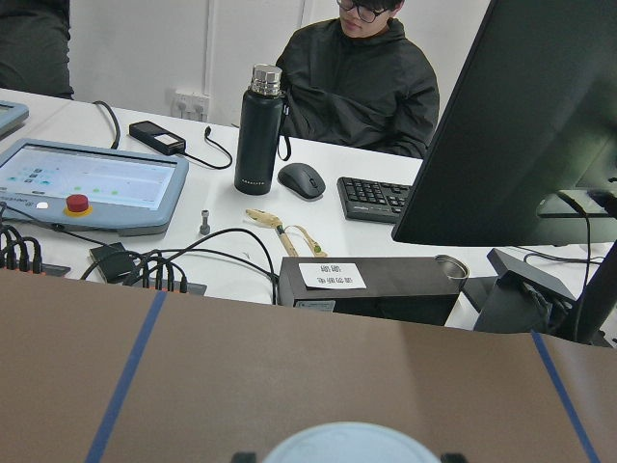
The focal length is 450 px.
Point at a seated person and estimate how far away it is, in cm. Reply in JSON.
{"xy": [362, 68], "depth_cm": 133.3}
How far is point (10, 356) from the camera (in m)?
0.356
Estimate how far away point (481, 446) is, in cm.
36.7
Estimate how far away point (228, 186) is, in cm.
84.1
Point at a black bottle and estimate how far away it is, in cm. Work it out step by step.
Position in the image: (257, 130)
Edges: (251, 194), (268, 65)
Size in the image = √((268 - 251)² + (194 - 65)²) = 130 px
True size ≈ 22.9 cm
Distance from the camera = focal length × true size / size in the image = 450 × 22.9 / 130 = 79.3 cm
